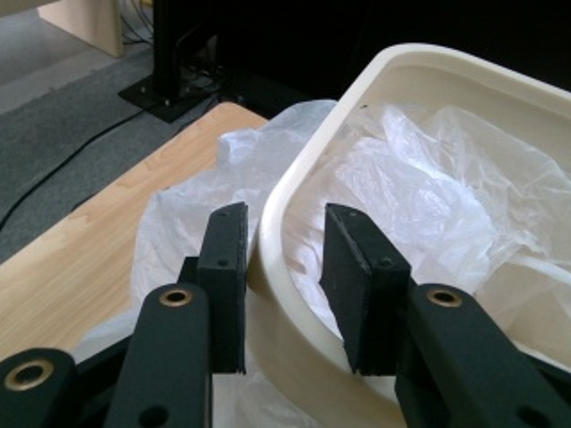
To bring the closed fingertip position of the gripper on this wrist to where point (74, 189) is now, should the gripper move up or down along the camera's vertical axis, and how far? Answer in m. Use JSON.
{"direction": "up", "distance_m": 0.091}

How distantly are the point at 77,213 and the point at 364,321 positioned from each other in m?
0.483

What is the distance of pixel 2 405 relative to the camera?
4.7 centimetres

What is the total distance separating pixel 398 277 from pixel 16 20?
8.246 ft

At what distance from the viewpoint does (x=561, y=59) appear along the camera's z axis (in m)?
1.056

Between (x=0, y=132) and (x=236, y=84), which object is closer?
(x=0, y=132)

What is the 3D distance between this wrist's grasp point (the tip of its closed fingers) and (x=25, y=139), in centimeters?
163.1

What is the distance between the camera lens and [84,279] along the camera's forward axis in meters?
0.418

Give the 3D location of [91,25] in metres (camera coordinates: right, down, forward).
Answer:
(-0.955, -0.930, 1.823)

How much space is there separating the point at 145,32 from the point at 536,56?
1.743 metres

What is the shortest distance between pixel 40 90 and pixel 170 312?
1.920 metres

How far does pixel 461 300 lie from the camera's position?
0.072 meters

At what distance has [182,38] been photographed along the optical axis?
1555 millimetres

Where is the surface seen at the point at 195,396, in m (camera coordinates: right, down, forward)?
(-0.012, 0.024, 0.049)

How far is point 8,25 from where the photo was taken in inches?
72.35

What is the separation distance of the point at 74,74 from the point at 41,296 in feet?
5.445

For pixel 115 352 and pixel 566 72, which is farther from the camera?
pixel 566 72

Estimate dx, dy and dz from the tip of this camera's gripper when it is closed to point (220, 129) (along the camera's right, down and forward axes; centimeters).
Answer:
(-10.8, -14.8, 52.0)

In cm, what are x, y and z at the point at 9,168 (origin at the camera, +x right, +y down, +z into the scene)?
(-97.3, -16.1, 127.9)

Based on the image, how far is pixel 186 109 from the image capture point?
65.76 inches

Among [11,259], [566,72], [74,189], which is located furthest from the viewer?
[74,189]

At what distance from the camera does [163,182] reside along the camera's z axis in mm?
534

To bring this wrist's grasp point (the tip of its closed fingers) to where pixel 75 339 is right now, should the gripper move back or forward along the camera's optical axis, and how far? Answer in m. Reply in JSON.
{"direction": "forward", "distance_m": 0.261}

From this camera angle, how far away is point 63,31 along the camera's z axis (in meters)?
1.913

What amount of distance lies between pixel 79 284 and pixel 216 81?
156.4cm

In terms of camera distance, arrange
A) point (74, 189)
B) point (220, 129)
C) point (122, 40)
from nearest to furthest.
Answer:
1. point (220, 129)
2. point (74, 189)
3. point (122, 40)

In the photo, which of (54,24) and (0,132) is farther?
(54,24)
